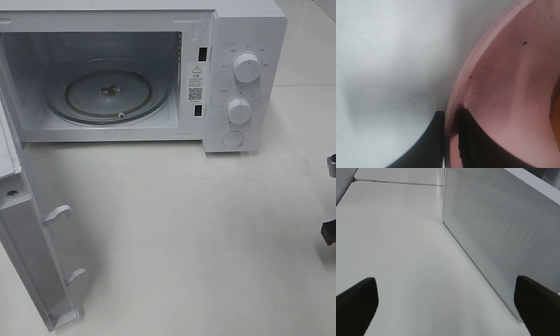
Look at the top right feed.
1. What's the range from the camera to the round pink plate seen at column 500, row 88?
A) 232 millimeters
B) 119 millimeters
B
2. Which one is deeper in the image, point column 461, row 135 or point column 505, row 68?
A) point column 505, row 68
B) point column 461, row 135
A
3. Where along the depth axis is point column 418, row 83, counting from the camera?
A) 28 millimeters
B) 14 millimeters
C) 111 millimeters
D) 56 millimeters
C
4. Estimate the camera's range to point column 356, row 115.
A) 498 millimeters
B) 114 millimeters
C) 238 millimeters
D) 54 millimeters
B
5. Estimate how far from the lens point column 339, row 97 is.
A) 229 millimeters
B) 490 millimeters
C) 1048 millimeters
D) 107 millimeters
D
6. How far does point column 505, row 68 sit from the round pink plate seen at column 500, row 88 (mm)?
14 millimeters
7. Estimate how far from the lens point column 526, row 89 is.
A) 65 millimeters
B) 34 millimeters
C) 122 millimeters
C
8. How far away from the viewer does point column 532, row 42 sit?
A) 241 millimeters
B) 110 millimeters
B
